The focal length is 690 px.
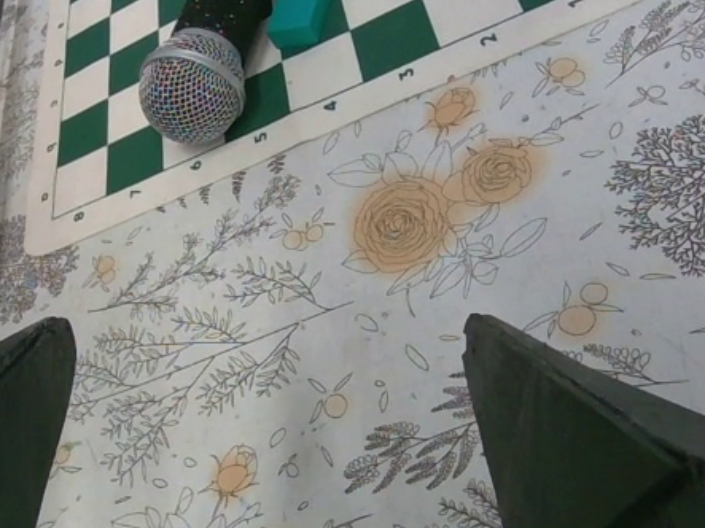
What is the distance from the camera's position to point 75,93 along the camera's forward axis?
0.41 metres

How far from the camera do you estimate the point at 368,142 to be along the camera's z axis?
305 millimetres

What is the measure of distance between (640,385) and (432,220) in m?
0.10

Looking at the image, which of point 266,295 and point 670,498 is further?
point 266,295

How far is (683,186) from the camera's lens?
246 mm

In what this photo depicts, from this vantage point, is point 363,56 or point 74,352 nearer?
point 74,352

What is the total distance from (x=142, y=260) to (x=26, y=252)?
0.281 ft

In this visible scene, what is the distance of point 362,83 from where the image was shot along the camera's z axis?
0.32 m

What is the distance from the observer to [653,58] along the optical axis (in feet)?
0.89

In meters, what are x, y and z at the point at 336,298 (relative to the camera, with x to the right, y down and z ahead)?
(-0.007, 0.014, 0.278)

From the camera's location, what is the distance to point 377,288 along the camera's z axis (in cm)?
27.3

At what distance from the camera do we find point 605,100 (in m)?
0.27

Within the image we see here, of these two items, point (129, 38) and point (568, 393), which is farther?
point (129, 38)

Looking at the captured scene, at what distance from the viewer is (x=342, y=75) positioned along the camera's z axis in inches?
12.85

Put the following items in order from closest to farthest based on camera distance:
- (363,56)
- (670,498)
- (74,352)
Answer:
(670,498) < (74,352) < (363,56)

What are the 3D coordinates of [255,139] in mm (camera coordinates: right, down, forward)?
(-48, -61, 331)

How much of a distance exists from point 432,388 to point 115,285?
0.17 metres

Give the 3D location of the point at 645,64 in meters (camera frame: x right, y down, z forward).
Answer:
(0.109, -0.076, 0.271)

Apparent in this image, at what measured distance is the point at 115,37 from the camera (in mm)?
416

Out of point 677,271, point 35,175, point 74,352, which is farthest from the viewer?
point 35,175

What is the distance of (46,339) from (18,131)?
34.6cm

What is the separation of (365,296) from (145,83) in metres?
0.14

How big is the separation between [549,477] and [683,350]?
13.6 centimetres
